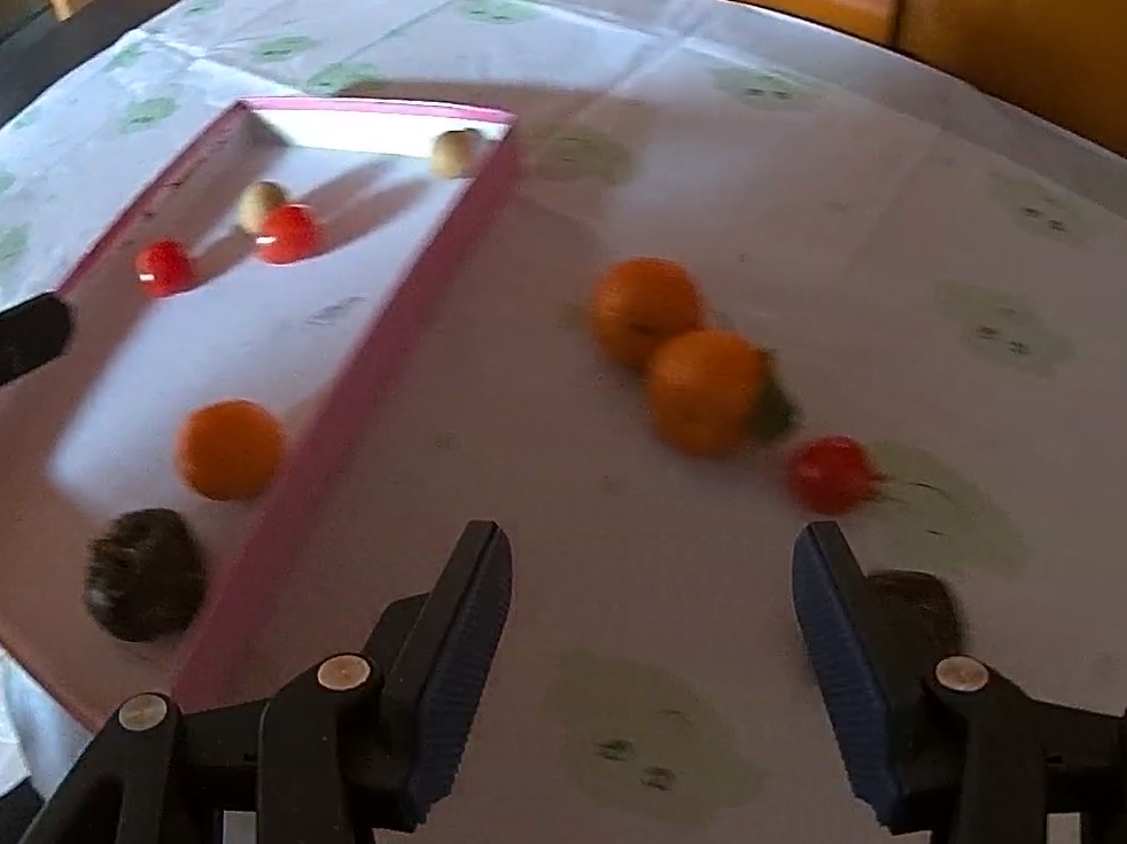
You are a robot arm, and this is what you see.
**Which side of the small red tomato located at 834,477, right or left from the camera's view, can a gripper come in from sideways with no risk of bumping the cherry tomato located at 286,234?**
Right

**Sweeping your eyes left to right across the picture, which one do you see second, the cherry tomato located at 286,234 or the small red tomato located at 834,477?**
The small red tomato

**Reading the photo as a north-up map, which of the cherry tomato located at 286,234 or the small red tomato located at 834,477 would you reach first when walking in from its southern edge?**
The small red tomato

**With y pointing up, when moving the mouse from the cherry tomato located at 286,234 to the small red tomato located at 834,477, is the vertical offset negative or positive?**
Negative

